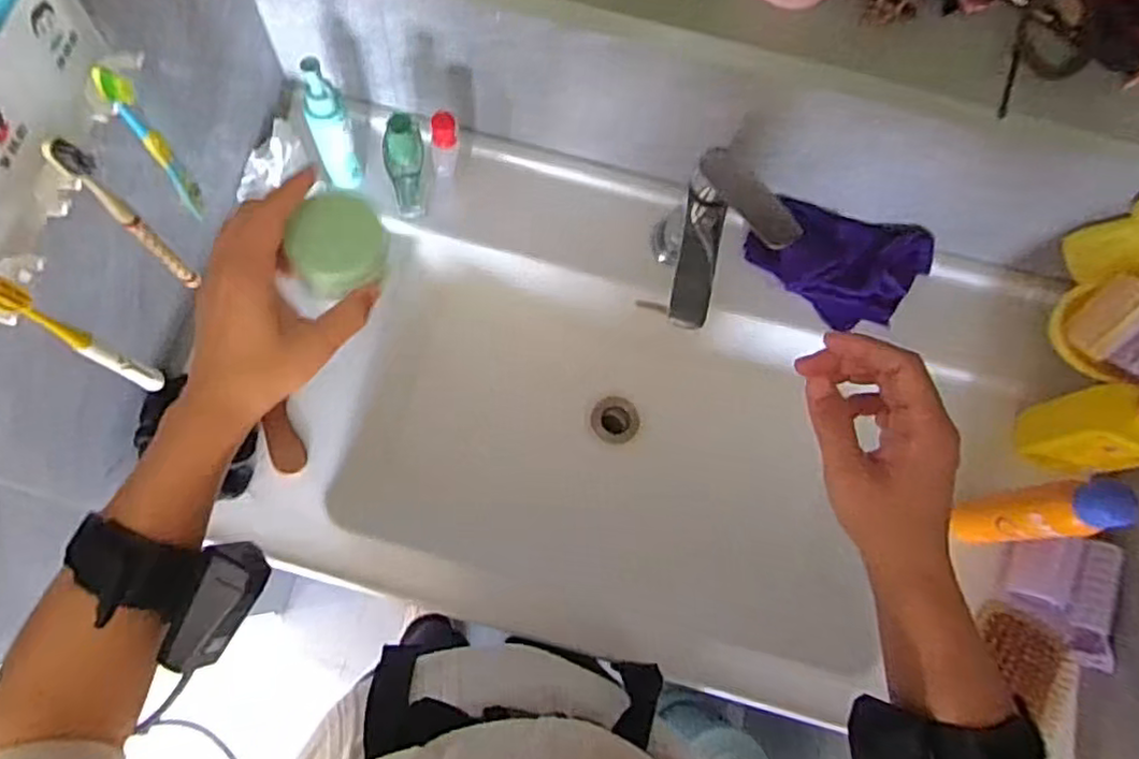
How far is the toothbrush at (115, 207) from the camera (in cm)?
42.8
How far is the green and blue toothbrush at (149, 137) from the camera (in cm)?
42.6
